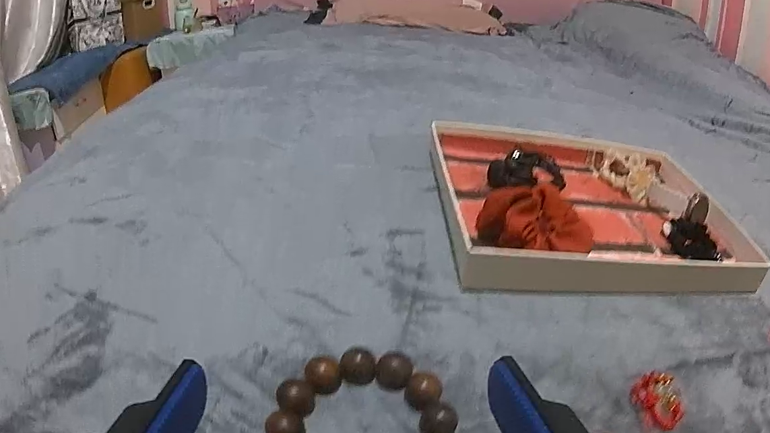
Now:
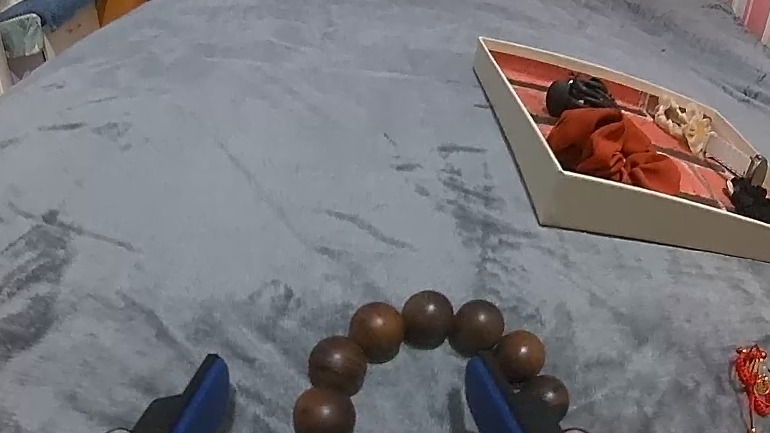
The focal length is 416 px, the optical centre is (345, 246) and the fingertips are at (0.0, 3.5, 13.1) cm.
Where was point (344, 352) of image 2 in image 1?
[299, 388]
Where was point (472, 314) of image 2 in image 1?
[388, 362]
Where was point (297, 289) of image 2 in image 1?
[271, 348]
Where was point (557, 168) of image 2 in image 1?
[467, 247]
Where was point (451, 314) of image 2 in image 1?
[373, 363]
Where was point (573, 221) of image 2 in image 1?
[488, 285]
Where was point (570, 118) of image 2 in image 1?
[491, 199]
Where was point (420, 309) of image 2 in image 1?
[350, 359]
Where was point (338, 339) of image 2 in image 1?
[296, 380]
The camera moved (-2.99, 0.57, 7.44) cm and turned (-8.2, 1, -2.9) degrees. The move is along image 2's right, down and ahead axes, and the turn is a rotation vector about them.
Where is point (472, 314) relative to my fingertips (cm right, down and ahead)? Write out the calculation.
In image 1: (388, 362)
Lens distortion: small
Without the rotation = (388, 362) rotated by (8.2, -1, 2.9) degrees = (375, 302)
Parallax in x = 375 − 472 = -97 px
Pixels from centre = 375 − 345 = 30 px
Depth = (focal length × move right − pixels from centre × move ahead) ÷ parallax = (416 × (-2.99) − 30 × 7.44) ÷ (-97) = (-1243.84 − 223.2) ÷ (-97) = -1467.04 ÷ (-97) = 15.1 cm
Right of the camera ≈ 4.8 cm
Down from the camera ≈ 2.6 cm
From the fingertips = (right, down, depth) − fingertips = (4.8, 2.6, 15.1) − (0.0, 3.5, 13.1) = (4.8, -0.9, 2.0) cm
Between the fingers? no
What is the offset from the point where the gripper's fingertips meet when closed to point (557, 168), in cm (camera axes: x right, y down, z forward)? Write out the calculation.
In image 1: (467, 247)
Lens distortion: too large to triangulate
Depth ≈ 18.5 cm
Right of the camera ≈ 10.5 cm
Down from the camera ≈ -3.9 cm
From the fingertips = (right, down, depth) − fingertips = (10.5, -3.9, 18.5) − (0.0, 3.5, 13.1) = (10.5, -7.4, 5.4) cm
Between the fingers? no
